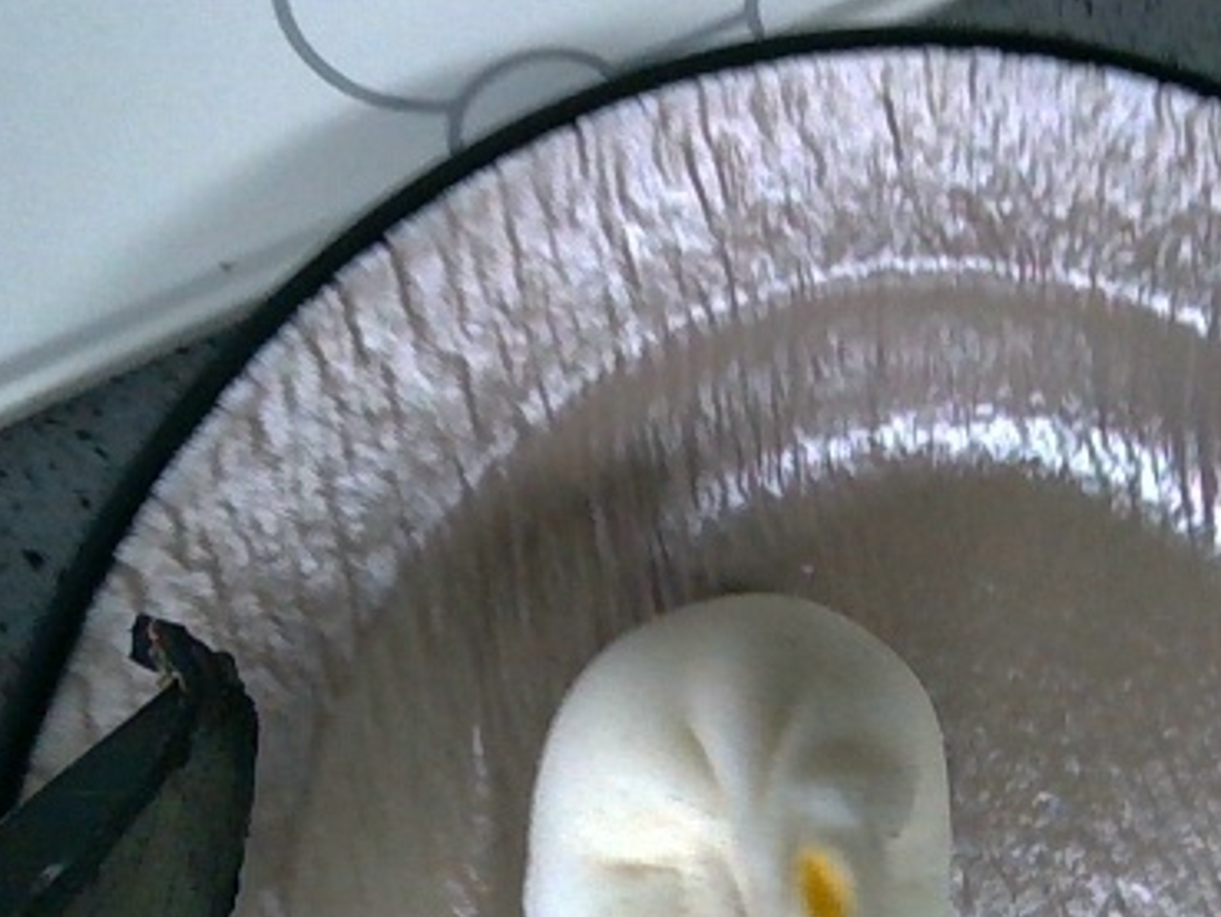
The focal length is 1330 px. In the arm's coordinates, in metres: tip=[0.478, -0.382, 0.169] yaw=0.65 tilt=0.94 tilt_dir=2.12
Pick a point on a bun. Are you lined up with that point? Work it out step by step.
Bun: at (739, 875)
Spot straight below the gripper: (693, 760)
Error right in the picture ~ 0.004 m
Error up in the picture ~ -0.011 m
Picture right, in the arm's axes = (cos(yaw), sin(yaw)) = (cos(0.65), sin(0.65)) = (0.796, 0.605)
Picture up, in the arm's axes = (-sin(yaw), cos(yaw)) = (-0.605, 0.796)
Move = error right * picture right + error up * picture up = 0.004 * (0.796, 0.605) + (-0.011) * (-0.605, 0.796) = (0.010, -0.006) m
Target = tip + move = (0.478, -0.382) + (0.010, -0.006) = (0.488, -0.388) m
Length of the move = sqrt(0.010**2 + (-0.006)**2) = 0.012 m
Lined up (within 0.02 m)? 0.012 < 0.02, so yes
